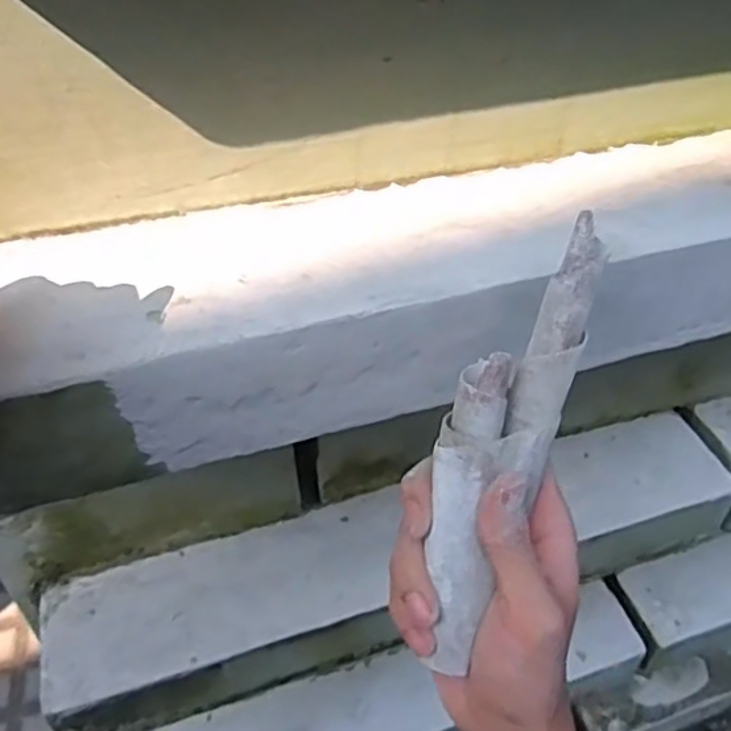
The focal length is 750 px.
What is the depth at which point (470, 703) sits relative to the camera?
32.9 centimetres

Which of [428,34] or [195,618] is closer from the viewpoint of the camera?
[428,34]

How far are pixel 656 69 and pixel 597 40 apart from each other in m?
0.05

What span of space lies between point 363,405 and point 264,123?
14.5cm

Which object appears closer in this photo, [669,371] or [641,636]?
[669,371]

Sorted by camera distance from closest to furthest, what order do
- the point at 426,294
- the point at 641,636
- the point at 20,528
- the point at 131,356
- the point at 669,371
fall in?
the point at 131,356 < the point at 426,294 < the point at 20,528 < the point at 669,371 < the point at 641,636

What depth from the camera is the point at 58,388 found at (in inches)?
11.74

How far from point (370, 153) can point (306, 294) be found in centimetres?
9.3

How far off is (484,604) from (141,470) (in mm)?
165

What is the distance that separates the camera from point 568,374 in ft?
1.03

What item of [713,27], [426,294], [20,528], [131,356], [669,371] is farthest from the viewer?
[669,371]

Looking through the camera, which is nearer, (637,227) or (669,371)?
(637,227)

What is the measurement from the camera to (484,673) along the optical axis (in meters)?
0.32

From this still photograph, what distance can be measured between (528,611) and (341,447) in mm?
267

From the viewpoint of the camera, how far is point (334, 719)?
2.452ft

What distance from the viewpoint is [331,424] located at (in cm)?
37.2

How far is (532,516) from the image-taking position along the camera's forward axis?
328 mm

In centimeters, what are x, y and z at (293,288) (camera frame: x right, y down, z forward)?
(-3.2, -3.5, 33.6)

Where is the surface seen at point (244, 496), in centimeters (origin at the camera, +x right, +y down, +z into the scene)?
(-8.6, 9.3, 53.9)

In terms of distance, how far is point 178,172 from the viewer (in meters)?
0.35

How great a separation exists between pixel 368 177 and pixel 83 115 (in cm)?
14.1

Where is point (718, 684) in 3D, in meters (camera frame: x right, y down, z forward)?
(0.491, 0.441, 1.058)

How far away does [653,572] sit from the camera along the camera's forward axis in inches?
33.83
